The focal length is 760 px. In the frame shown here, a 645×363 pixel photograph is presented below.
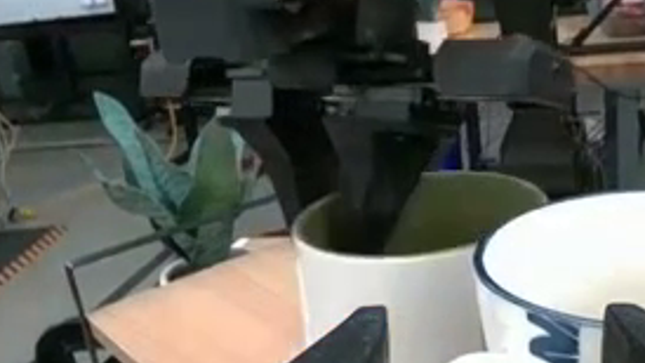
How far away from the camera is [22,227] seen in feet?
13.992

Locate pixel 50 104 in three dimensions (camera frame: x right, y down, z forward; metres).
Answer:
(-1.883, -0.532, 5.670)

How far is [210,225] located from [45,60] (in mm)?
5323

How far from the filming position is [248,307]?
0.442 metres

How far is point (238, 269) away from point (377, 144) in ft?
0.764

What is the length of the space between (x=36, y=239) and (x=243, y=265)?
379.6cm

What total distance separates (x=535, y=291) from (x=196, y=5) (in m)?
0.150

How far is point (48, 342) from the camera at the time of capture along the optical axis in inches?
28.62

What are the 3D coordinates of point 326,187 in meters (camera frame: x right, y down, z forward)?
(0.002, 0.003, 0.308)

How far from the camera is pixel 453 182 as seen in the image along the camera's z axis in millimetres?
310

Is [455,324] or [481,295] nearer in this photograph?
[481,295]

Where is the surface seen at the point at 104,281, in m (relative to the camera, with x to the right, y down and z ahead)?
(-0.918, 0.433, 3.405)

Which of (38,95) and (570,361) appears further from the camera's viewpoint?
(38,95)

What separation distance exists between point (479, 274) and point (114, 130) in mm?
590

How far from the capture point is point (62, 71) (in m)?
5.607

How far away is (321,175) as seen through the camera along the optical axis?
0.305 metres

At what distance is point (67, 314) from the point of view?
3.159 metres

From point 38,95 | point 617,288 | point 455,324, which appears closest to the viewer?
point 617,288

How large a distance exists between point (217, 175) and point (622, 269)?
0.513 metres

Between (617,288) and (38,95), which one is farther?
(38,95)

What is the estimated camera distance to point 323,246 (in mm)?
292

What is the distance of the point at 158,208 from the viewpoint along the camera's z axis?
0.680 metres

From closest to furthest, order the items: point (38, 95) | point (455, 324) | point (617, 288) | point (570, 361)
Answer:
point (570, 361)
point (617, 288)
point (455, 324)
point (38, 95)
